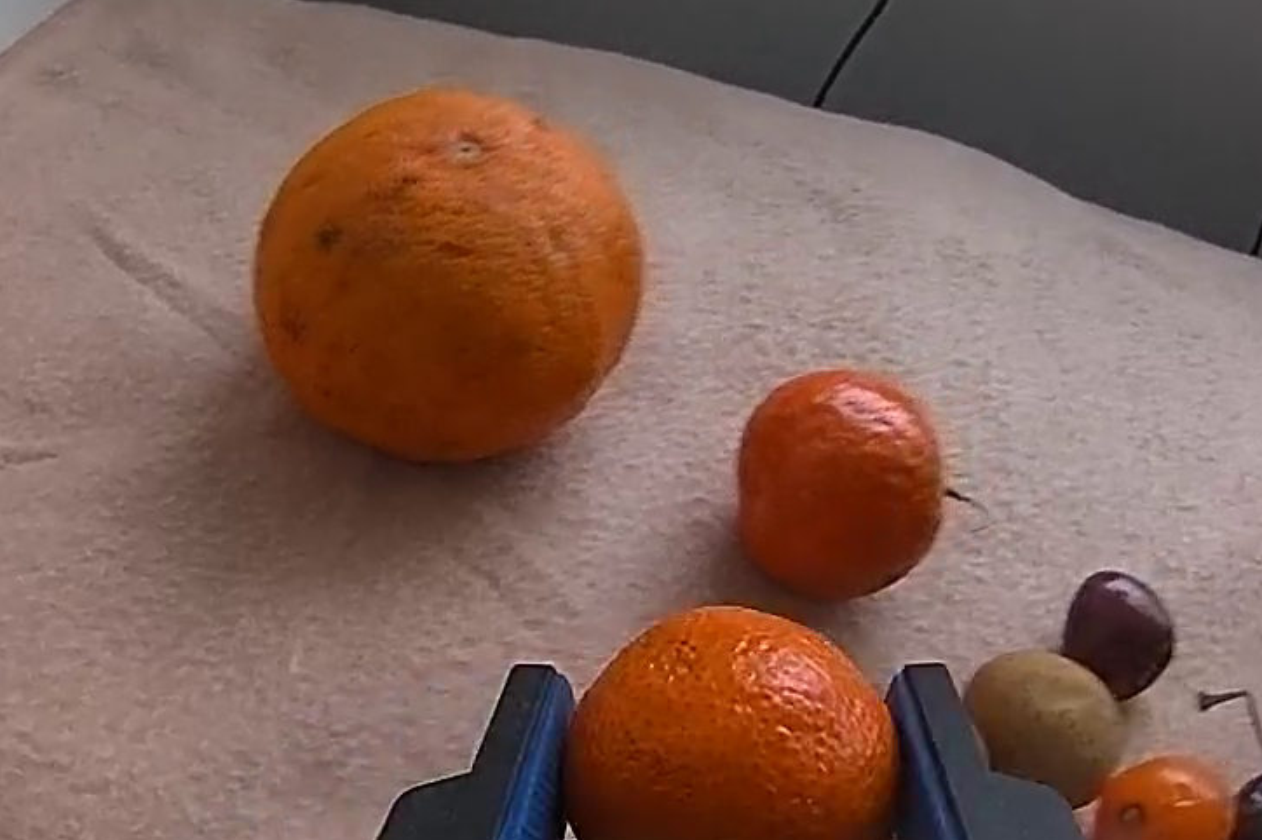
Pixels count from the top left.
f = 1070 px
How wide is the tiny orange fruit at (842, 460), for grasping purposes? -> It measures about 36 millimetres.
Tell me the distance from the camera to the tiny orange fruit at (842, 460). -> It's about 179 millimetres away.
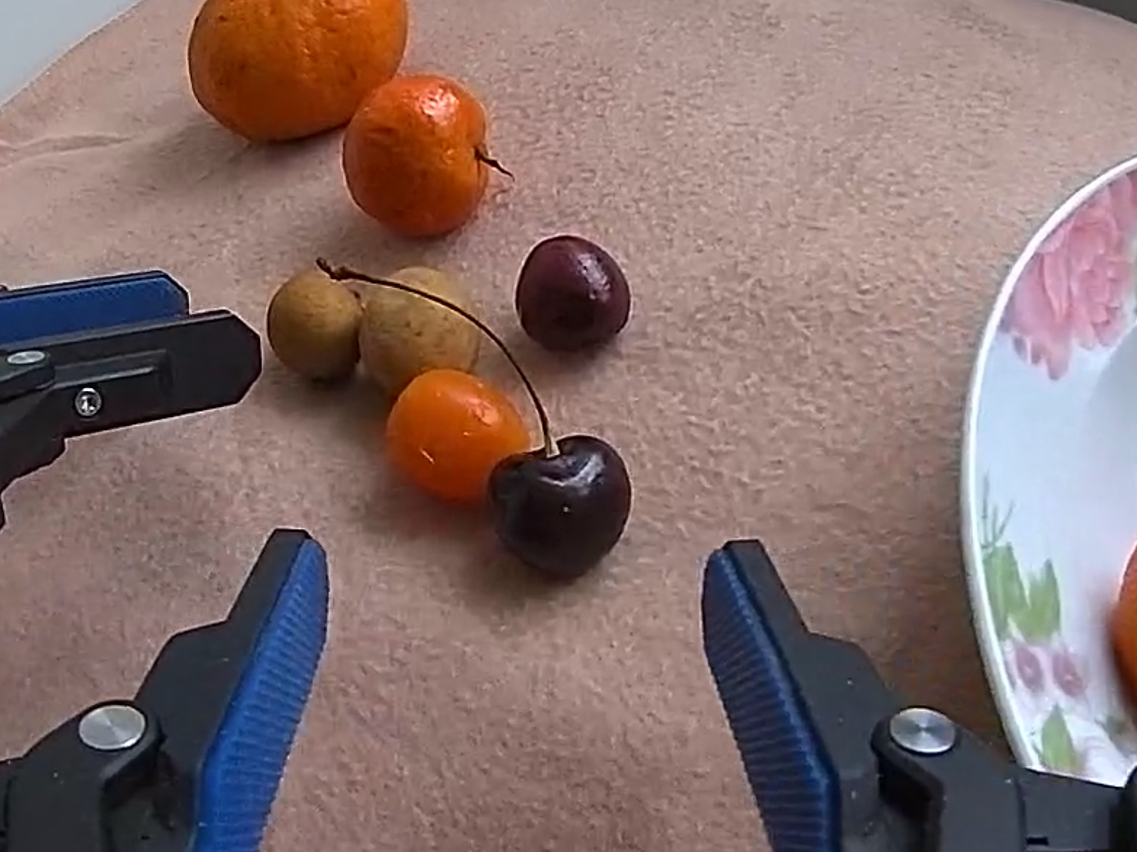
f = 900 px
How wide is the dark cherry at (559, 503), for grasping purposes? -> It measures about 25 millimetres.
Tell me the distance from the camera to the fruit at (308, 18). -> It's about 246 millimetres away.
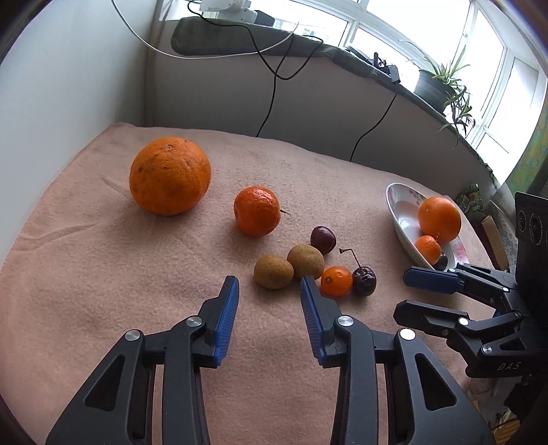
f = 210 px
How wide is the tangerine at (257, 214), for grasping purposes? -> It measures about 36 millimetres.
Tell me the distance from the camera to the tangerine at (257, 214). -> It's about 158 millimetres away.
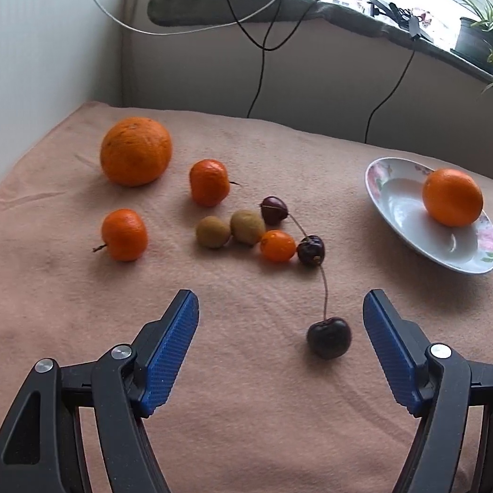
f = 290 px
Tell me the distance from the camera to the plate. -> It's about 322 millimetres away.
